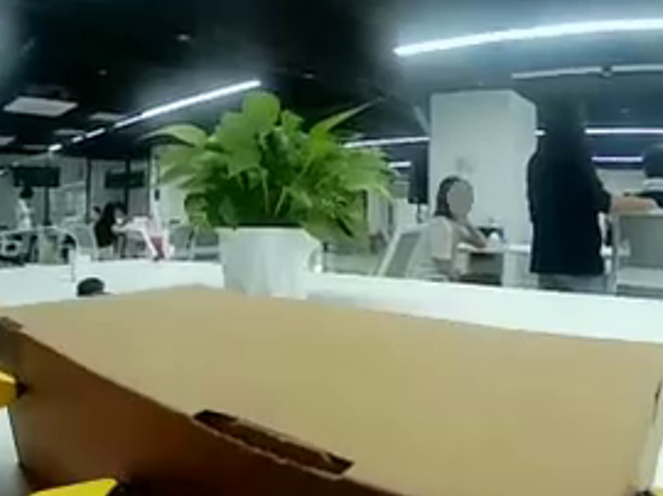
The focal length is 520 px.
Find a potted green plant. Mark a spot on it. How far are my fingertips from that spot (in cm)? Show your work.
Where the fingertips would meet: pixel (406, 477), depth ≈ 12.8 cm
Potted green plant: pixel (276, 182), depth ≈ 75.4 cm
Forward = object depth - fingertip depth = 75.4 - 12.8 = 62.6 cm
Right of the fingertips ≈ -14.0 cm
Down from the fingertips ≈ -17.8 cm
Total distance = √(forward² + right² + down²) = √(62.6² + (-14.0)² + (-17.8)²) = 66.6 cm
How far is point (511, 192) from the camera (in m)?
4.74
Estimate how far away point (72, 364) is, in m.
0.15
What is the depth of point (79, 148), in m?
5.33
